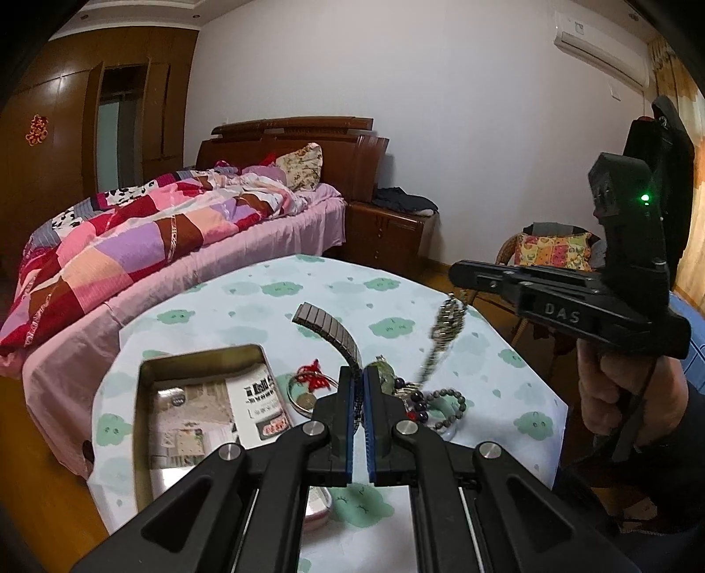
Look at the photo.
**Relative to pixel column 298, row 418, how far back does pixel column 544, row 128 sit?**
~36.6in

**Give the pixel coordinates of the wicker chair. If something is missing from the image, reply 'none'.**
column 506, row 251

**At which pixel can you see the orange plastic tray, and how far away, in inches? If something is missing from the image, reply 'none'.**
none

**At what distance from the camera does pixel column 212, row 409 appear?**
~9.6in

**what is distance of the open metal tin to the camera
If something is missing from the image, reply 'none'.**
~9.1in

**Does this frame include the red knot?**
Yes

